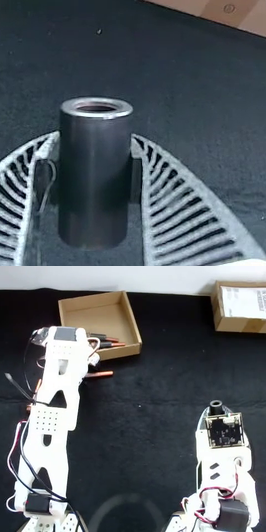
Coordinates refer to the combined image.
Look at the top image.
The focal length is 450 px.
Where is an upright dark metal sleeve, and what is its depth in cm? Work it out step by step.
Position in the image: (95, 182)
Edge pixels: (93, 97), (93, 248)
Size in pixels = 248 − 97 = 151 px
Real size ≈ 4.1 cm
Distance = focal length × real size / size in pixels = 450 × 4.1 / 151 = 12.2 cm
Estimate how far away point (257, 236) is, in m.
0.30
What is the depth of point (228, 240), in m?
0.09
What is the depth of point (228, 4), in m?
0.41
